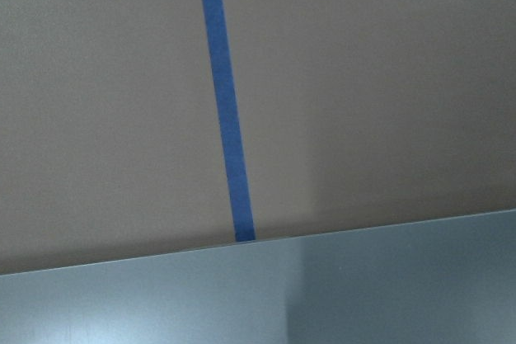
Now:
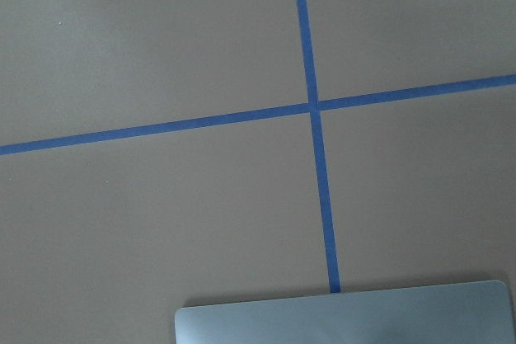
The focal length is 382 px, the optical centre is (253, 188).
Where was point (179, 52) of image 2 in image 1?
out of view
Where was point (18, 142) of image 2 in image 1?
out of view
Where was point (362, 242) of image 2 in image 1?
[294, 144]
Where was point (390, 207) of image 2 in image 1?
[347, 75]
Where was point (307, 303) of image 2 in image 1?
[192, 262]
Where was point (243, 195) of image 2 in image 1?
[68, 62]
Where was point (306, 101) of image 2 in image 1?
out of view
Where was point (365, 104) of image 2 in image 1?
out of view
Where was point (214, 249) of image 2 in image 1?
[20, 169]
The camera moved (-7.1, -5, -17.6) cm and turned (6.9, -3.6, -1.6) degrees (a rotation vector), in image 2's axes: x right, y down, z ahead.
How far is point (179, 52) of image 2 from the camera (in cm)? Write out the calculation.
Same point in image 1: out of view, so can't triangulate
Estimated depth ≈ 40.5 cm
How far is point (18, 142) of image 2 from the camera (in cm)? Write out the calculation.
Same point in image 1: out of view, so can't triangulate
Estimated depth ≈ 42.2 cm
